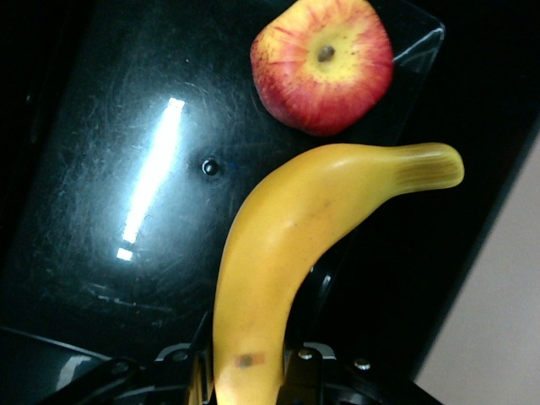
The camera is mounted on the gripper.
How far back from the lens is the apple at pixel [322, 63] (centimeters)?
From the viewpoint of this photo, the apple at pixel [322, 63] is 16 cm away.
How far back from the lens is the glossy box floor at pixel [102, 212] (centimeters)?
From the viewpoint of this photo, the glossy box floor at pixel [102, 212] is 21 cm away.
How far back from the lens is the banana at pixel [287, 254] (centimeters)?
From the viewpoint of this photo, the banana at pixel [287, 254] is 12 cm away.
How far back from the lens is point [402, 182] (centimeters)?
From the viewpoint of this photo, point [402, 182] is 13 cm away.
How far back from the lens is point [186, 81] (centimeters)?
From the viewpoint of this photo, point [186, 81] is 21 cm away.
How far back from the lens is point [440, 336] (centimeters)?
From the viewpoint of this photo, point [440, 336] is 26 cm away.
depth of point [410, 121] relative to point [461, 173], how much more
[centimeters]
The distance from the camera to point [410, 121] minus the distance to point [461, 173] comes out to 8 cm.
Estimate how far from the lens point [296, 62] is. [centimeters]
The depth of point [296, 62] is 16 cm.
